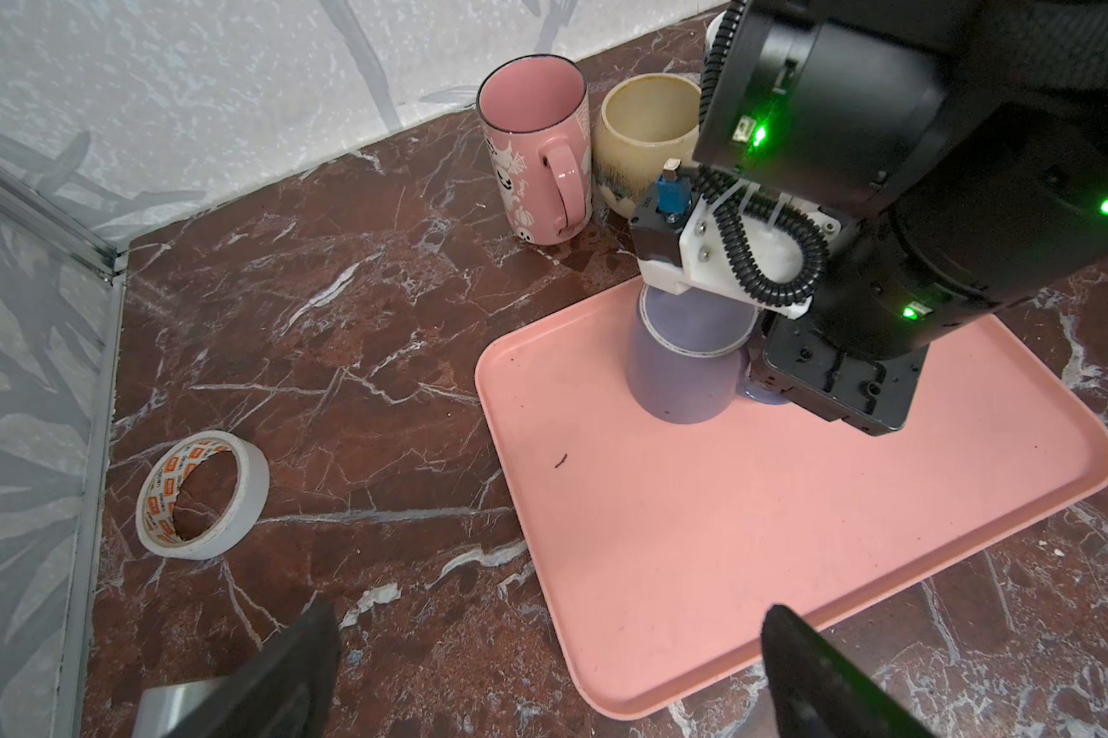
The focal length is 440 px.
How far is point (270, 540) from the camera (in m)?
0.341
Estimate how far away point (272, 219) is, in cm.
49.1
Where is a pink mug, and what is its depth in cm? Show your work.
Position in the image: (533, 95)
Edge pixels: (491, 163), (589, 137)
Size in the image = √((589 − 491)² + (163 − 137)²) = 101 px
Real size ≈ 8.0 cm
Depth = focal length × real size / size in the image = 440 × 8.0 / 101 = 34.9 cm
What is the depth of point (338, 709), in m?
0.289
